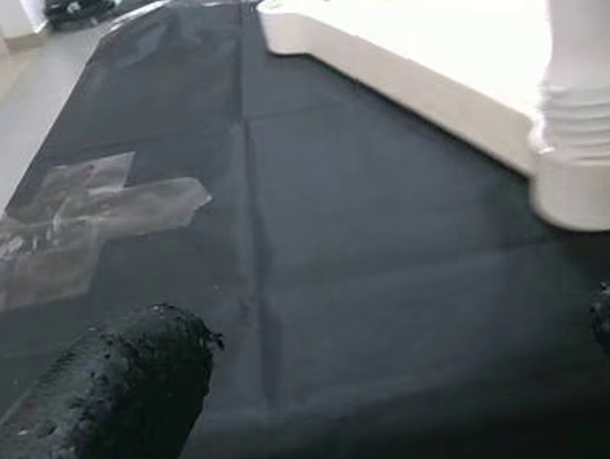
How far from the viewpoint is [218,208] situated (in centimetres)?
36.0

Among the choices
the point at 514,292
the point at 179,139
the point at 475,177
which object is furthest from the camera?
the point at 179,139

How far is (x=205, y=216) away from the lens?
13.92 inches

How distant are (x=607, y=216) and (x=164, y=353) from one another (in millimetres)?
242

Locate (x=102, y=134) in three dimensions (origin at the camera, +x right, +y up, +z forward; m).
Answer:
(-0.141, 0.066, 0.476)

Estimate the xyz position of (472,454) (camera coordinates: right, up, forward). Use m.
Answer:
(0.059, -0.079, 0.221)

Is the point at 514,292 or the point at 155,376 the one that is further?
the point at 514,292

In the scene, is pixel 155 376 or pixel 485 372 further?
pixel 485 372

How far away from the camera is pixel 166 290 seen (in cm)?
30.3

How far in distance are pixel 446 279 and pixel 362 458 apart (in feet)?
0.28

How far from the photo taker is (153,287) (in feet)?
1.01

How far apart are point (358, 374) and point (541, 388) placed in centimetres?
6.6

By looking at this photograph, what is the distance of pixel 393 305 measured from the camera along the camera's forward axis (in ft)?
0.87

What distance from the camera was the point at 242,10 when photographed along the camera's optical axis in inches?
26.76

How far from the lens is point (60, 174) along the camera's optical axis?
1.409ft

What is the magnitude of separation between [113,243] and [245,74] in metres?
0.23

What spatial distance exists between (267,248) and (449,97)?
0.14 m

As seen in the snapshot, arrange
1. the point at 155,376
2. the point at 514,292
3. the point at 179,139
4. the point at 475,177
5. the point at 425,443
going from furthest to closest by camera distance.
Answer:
the point at 179,139 > the point at 475,177 > the point at 514,292 > the point at 425,443 > the point at 155,376

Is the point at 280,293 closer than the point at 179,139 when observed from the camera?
Yes

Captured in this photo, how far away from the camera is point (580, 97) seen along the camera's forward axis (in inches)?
10.51

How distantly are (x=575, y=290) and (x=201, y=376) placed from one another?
0.19 meters

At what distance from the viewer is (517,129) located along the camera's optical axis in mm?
327

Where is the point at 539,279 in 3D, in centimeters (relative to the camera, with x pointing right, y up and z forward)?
(9.7, -2.1, 26.0)
